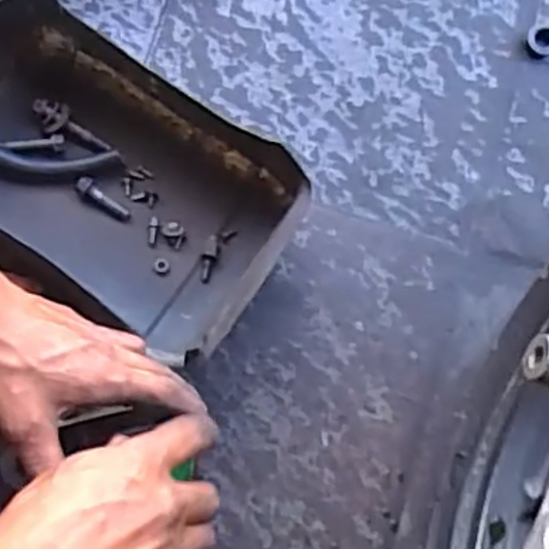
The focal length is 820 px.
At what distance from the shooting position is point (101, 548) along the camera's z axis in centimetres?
38.0

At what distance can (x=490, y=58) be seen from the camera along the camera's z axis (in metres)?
0.714

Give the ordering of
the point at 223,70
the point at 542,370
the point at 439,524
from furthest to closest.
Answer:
the point at 223,70 > the point at 439,524 > the point at 542,370

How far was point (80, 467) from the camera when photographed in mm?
403

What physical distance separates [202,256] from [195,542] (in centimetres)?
27.2

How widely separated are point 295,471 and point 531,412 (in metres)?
0.173

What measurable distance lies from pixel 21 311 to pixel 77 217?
0.212 metres

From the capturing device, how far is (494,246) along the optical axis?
698 millimetres

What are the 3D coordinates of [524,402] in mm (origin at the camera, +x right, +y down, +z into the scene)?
(166, 86, 606)

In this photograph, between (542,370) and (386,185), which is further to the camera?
(386,185)

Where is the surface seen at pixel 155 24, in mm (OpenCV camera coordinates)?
(-101, -212, 683)

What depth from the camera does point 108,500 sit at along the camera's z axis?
0.391 metres

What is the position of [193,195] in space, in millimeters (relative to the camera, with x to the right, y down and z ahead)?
(-66, -65, 663)

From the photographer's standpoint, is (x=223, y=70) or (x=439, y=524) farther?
(x=223, y=70)

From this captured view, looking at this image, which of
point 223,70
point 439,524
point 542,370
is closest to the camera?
point 542,370

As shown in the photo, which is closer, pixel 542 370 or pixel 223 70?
pixel 542 370

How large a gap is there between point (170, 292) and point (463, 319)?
0.232 meters

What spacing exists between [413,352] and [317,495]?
0.134 meters

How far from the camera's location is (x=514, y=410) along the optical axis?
608mm

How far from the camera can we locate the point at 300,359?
26.17 inches

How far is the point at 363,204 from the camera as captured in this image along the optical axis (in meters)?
0.687

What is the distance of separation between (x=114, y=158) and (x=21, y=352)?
255 millimetres

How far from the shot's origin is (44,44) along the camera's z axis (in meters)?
0.649
